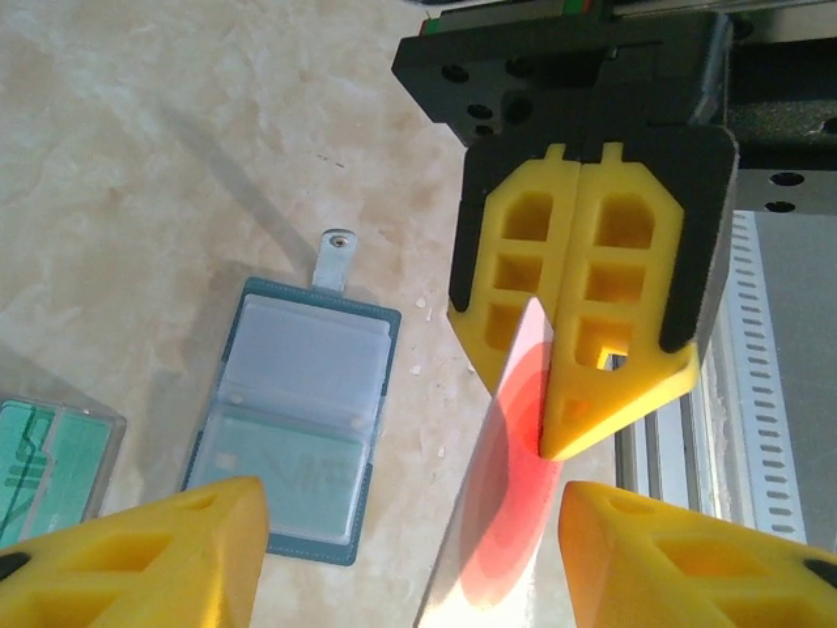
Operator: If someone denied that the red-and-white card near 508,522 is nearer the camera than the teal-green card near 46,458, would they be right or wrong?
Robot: wrong
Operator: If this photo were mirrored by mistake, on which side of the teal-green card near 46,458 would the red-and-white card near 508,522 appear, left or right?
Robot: left
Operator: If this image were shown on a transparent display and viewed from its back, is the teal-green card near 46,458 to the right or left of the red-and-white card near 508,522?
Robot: right
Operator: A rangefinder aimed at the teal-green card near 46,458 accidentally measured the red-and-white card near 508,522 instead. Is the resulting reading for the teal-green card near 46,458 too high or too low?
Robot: too low
